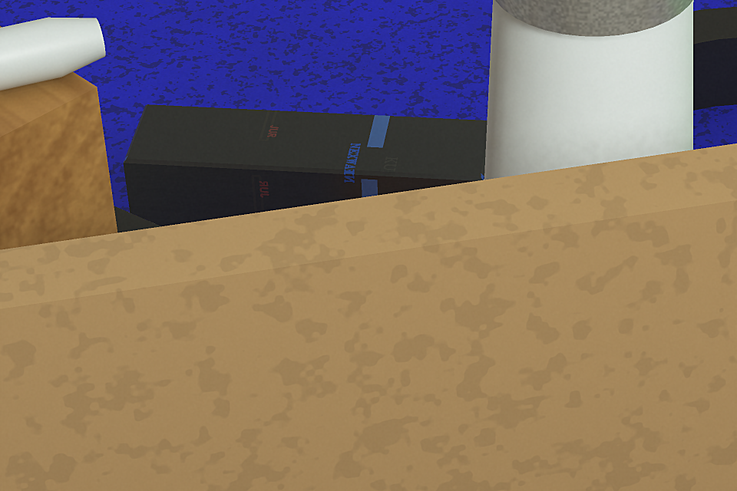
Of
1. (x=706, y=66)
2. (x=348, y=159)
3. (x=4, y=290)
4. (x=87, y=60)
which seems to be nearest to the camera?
(x=4, y=290)

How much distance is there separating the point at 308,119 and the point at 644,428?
0.274 metres

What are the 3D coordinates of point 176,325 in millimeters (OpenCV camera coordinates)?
(-22, 9, 255)

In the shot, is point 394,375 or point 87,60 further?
point 87,60

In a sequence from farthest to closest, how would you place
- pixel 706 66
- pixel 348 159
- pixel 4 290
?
pixel 706 66
pixel 348 159
pixel 4 290

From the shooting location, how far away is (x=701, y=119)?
65.7 centimetres

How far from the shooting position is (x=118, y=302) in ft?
0.825

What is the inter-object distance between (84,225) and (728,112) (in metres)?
0.356

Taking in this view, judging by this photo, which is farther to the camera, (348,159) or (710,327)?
(348,159)

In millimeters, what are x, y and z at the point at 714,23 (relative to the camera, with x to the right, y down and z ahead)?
(103, -66, 654)

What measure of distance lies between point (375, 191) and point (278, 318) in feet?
0.893

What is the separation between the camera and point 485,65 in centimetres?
68.5

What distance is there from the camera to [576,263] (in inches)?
10.26

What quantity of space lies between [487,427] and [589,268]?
26mm

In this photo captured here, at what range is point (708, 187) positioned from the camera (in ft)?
0.858

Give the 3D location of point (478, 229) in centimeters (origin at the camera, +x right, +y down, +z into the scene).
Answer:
(1.3, -0.2, 25.7)

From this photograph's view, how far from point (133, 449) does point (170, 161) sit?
0.271m

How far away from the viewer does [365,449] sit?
0.273 meters

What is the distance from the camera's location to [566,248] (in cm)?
25.9

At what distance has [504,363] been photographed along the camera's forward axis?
0.880ft

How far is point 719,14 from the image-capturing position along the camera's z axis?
65.8cm

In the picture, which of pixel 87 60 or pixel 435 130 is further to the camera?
pixel 435 130
